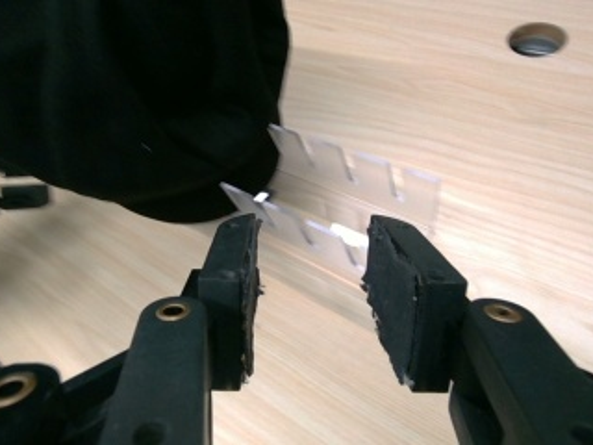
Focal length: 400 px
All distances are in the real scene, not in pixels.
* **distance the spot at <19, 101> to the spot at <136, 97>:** 5.8 centimeters
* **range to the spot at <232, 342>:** 7.6 centimeters
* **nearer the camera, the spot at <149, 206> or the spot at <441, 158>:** the spot at <149, 206>
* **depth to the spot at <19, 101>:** 19.9 centimeters
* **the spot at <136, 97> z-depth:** 21.0 centimeters
